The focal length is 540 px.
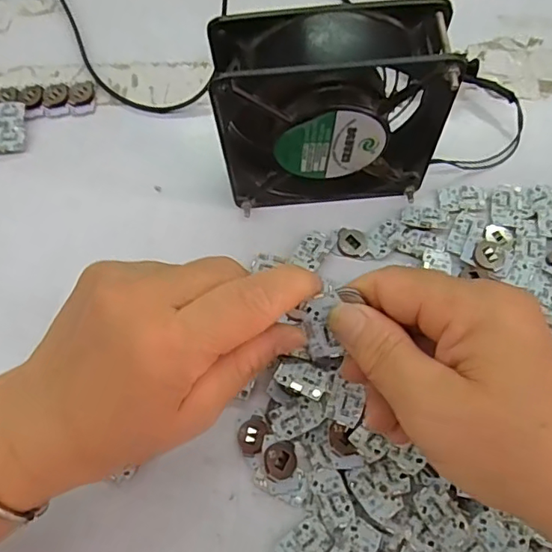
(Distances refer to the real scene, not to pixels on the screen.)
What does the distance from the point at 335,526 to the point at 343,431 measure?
0.155 ft

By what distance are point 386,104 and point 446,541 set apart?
218mm

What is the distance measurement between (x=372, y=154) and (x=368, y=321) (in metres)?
0.131

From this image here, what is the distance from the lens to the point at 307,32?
264mm

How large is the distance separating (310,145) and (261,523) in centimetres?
20.5

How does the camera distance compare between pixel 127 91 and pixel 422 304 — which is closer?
pixel 422 304

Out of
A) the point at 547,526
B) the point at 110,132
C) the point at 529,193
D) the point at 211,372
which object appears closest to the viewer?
the point at 547,526

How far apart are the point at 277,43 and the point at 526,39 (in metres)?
0.229

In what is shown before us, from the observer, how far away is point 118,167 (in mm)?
374

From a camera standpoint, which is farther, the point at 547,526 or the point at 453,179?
the point at 453,179

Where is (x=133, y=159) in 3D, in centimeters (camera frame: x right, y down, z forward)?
(-9.9, -8.0, 37.5)

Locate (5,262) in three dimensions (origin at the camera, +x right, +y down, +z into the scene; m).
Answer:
(-0.174, -0.009, 0.350)

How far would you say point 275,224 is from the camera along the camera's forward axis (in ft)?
1.151

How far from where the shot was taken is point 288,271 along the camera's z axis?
211 millimetres

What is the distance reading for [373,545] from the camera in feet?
0.878

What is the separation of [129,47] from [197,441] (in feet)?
0.963

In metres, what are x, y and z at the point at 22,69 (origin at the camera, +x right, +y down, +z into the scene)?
(-0.191, -0.156, 0.411)

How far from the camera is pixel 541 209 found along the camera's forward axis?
1.102 ft

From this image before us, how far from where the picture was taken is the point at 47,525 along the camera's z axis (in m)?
0.288

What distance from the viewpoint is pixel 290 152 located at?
0.301 meters

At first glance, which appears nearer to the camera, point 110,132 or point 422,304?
point 422,304

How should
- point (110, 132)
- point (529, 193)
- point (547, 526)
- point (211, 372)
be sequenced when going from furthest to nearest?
point (110, 132) → point (529, 193) → point (211, 372) → point (547, 526)

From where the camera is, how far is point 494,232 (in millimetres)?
335
